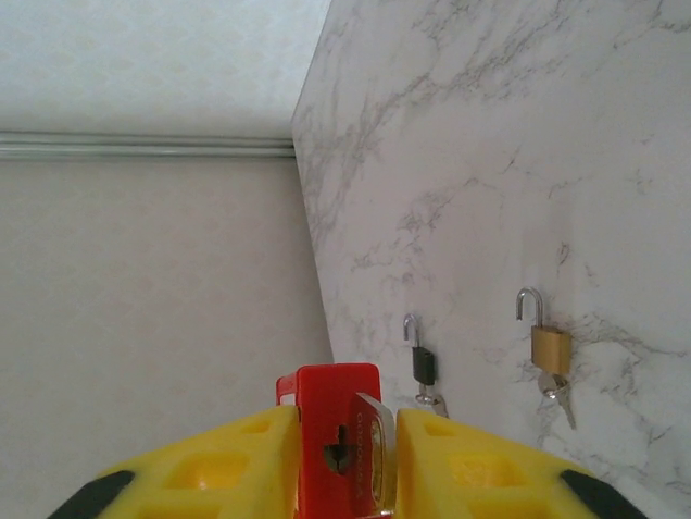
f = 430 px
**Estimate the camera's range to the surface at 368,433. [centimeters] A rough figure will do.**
10

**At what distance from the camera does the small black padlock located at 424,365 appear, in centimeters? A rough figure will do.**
39

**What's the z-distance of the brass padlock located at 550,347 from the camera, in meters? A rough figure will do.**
0.25

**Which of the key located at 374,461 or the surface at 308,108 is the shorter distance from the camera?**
key located at 374,461

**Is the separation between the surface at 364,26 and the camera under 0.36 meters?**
nope

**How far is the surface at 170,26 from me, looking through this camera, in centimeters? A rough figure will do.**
55

